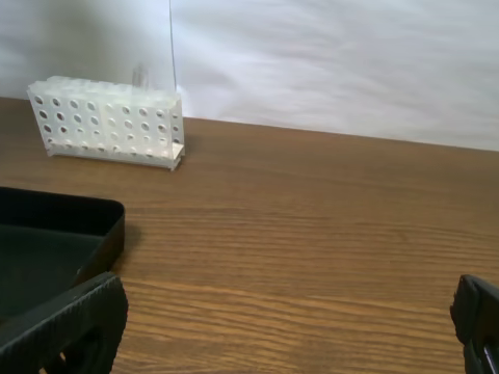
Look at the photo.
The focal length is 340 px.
[request] How far are the pincers' tips from the perforated white block? (in m)
[reply] ~0.436 m
